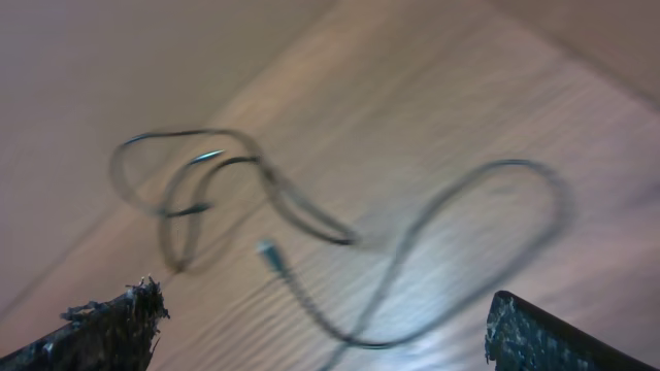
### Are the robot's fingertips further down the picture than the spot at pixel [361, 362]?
No.

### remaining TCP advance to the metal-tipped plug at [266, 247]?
Roughly 0.230 m.

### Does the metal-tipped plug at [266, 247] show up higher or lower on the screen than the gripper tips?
Higher.

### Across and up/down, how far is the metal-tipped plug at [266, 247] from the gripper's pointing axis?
0.067 m left and 0.143 m down.

